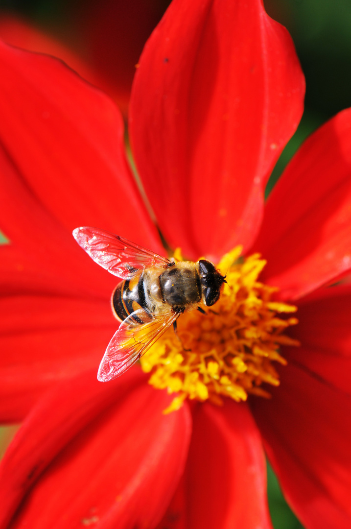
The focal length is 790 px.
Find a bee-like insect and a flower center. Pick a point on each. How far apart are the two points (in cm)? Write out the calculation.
Bee-like insect: pixel (146, 293), depth ≈ 9.6 cm
Flower center: pixel (224, 341), depth ≈ 9.6 cm
Gap in the image plane ≈ 1.1 cm
Depth gap = 9.6 − 9.6 = 0.0 cm
Distance = √(gap in the image plane² + depth gap²) = √(1.1² + 0.0²) = 1.1 cm
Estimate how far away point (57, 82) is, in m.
0.094
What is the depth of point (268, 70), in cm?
9.0
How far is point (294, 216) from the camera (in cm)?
9.5
